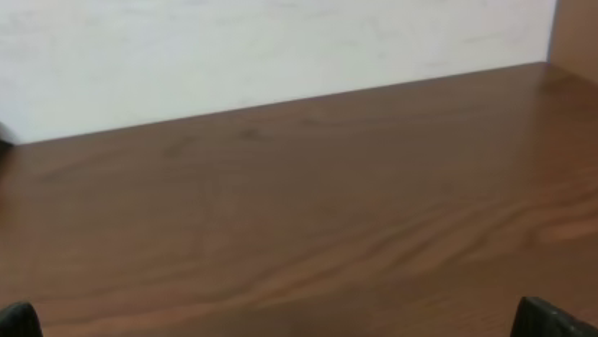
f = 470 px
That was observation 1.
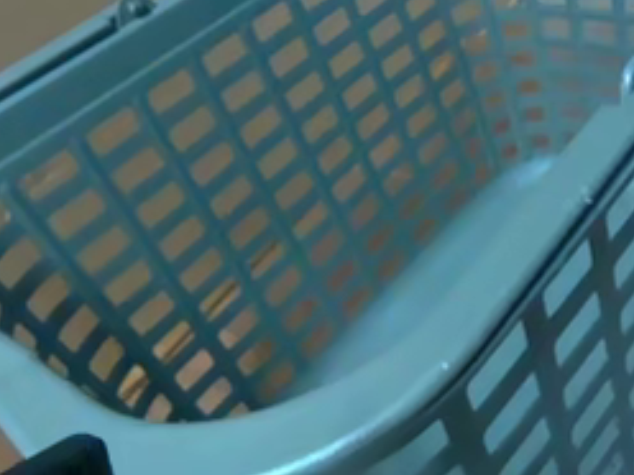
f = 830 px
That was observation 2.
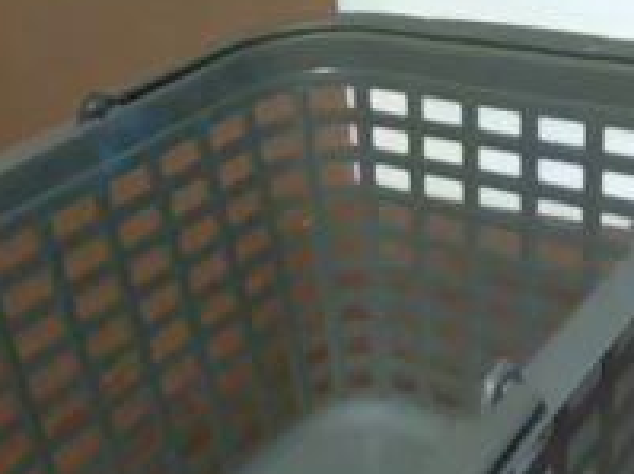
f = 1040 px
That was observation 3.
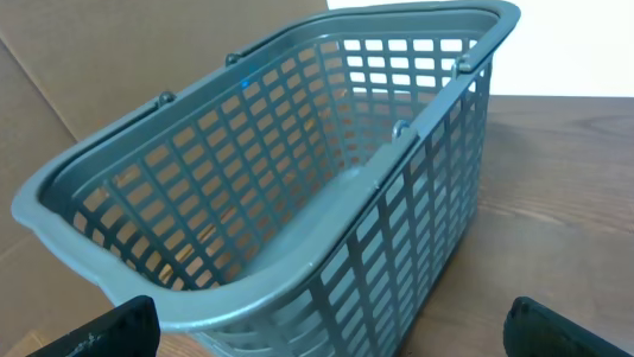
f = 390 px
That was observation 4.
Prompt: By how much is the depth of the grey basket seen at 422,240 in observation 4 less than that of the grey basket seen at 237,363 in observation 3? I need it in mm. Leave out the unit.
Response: 272

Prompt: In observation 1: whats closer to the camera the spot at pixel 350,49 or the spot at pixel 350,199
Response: spot at pixel 350,199

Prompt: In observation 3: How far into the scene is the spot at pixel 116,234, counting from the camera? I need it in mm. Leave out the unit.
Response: 527

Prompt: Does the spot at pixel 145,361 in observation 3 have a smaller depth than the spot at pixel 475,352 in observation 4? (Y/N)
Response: N

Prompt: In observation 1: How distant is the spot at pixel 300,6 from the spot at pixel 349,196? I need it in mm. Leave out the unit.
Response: 273

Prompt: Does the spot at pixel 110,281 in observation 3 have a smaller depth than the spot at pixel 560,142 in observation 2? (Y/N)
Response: Y

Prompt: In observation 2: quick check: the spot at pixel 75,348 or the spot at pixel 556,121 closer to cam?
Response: spot at pixel 75,348

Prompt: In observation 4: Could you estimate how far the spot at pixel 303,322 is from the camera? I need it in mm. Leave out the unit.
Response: 223

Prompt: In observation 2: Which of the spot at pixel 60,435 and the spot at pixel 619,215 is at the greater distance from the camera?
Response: spot at pixel 619,215

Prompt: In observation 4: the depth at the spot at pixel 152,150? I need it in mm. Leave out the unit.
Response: 413

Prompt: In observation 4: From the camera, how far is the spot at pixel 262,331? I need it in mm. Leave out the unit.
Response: 209

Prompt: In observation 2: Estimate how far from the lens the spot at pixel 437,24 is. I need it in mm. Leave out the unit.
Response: 574

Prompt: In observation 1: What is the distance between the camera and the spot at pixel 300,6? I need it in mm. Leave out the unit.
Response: 579

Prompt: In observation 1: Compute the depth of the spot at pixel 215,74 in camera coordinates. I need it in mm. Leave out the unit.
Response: 592

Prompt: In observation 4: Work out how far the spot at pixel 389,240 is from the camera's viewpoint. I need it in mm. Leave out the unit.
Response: 273

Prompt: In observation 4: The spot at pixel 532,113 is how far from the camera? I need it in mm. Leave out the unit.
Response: 689

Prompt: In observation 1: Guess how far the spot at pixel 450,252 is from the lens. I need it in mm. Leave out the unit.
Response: 360

